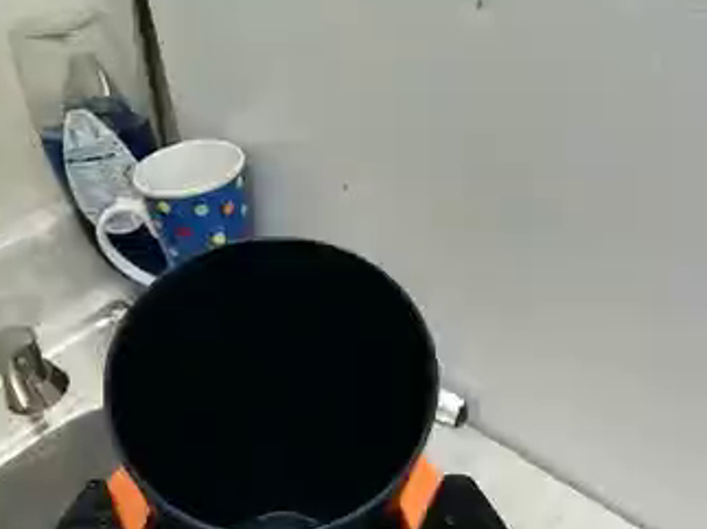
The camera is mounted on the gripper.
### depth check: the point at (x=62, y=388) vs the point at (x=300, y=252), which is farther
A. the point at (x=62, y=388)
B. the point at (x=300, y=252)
A.

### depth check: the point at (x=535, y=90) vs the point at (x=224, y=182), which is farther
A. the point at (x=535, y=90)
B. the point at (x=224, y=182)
B.

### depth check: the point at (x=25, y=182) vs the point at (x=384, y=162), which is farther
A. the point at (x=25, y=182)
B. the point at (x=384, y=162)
A.

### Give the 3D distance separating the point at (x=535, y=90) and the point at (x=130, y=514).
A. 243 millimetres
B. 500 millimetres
A.

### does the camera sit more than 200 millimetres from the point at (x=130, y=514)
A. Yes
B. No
B.

